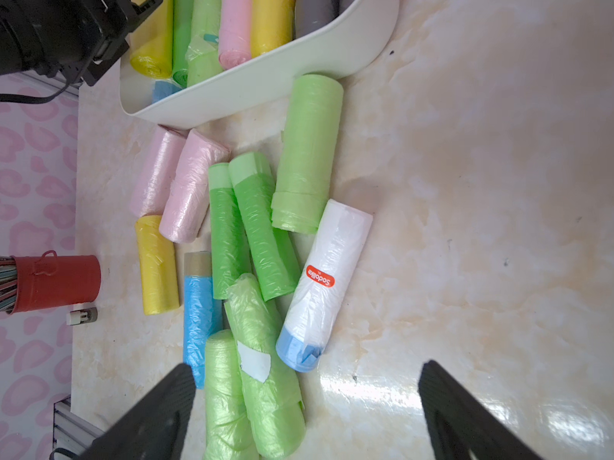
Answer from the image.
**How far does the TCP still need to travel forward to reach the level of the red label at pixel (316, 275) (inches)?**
4.8 in

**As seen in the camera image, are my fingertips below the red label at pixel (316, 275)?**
yes

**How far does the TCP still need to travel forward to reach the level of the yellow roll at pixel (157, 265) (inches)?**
9.3 in

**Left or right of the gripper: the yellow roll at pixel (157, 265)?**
left

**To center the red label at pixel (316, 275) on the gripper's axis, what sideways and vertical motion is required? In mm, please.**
12 mm right; 44 mm down

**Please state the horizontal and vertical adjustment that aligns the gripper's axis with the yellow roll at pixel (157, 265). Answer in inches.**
8.0 in left; 4.4 in down

